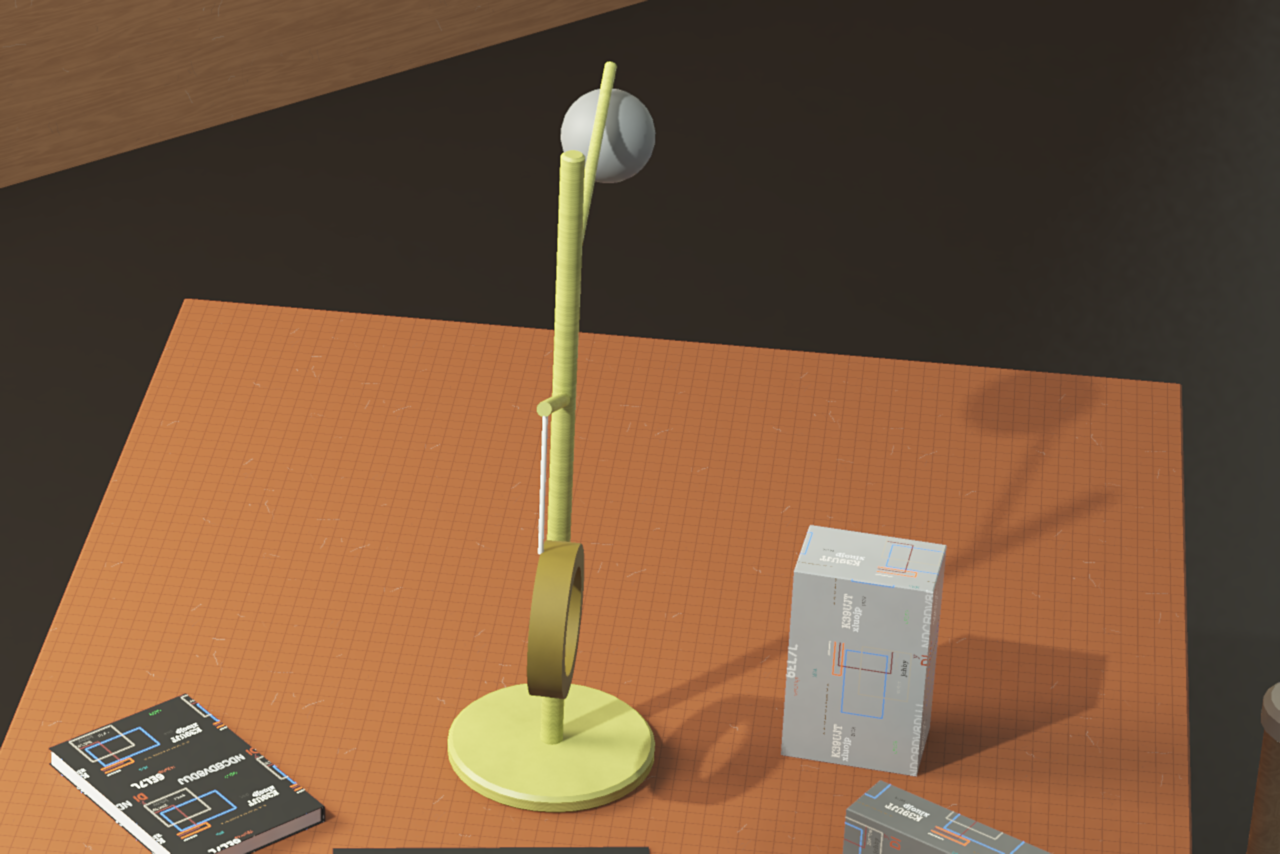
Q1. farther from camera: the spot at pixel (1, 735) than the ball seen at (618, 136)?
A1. yes

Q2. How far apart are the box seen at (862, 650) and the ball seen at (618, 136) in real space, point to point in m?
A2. 0.41 m

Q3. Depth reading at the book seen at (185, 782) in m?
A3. 2.94 m

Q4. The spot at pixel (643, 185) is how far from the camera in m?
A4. 5.30 m

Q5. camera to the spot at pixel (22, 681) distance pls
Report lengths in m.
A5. 4.28 m

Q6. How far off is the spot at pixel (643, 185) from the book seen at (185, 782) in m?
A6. 2.44 m

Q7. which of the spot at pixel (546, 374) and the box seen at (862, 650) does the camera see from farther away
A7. the spot at pixel (546, 374)

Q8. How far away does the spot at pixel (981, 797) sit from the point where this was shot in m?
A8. 2.99 m

